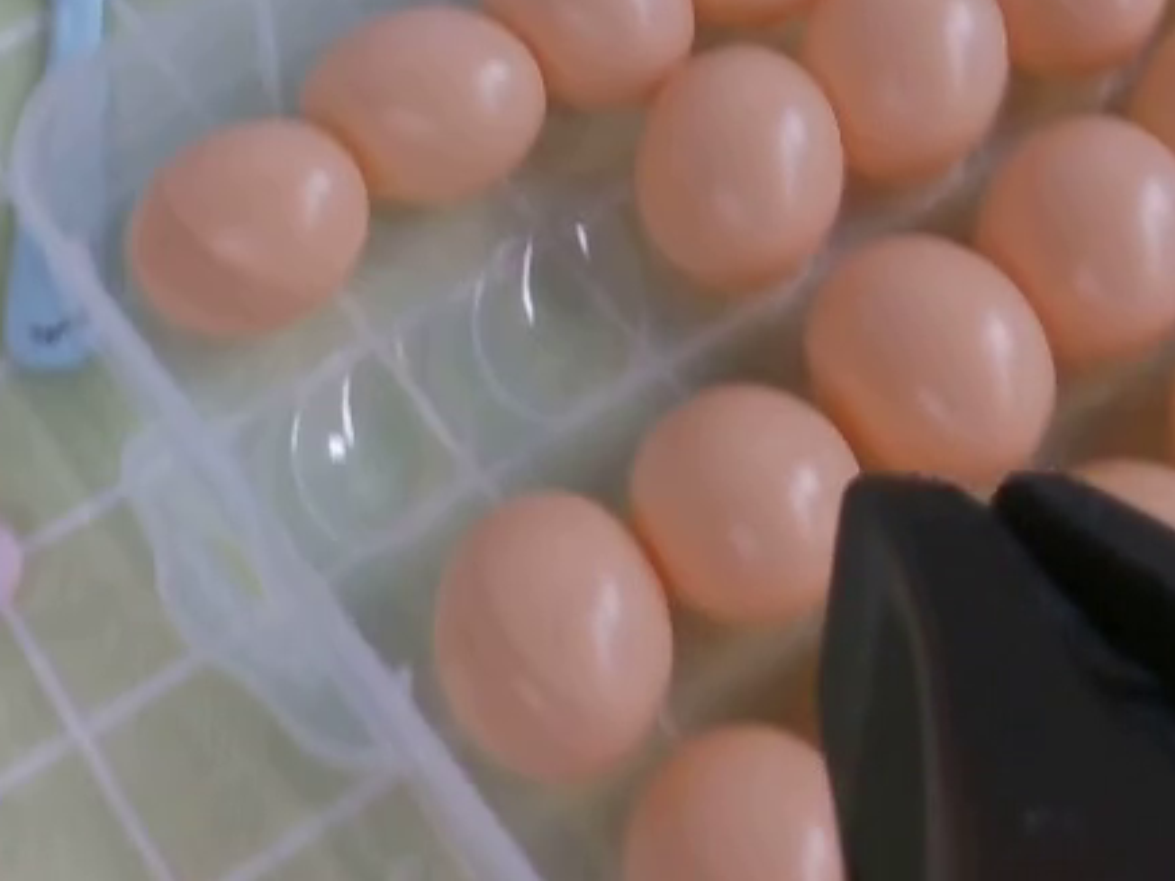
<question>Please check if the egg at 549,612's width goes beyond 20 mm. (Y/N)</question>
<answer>Y</answer>
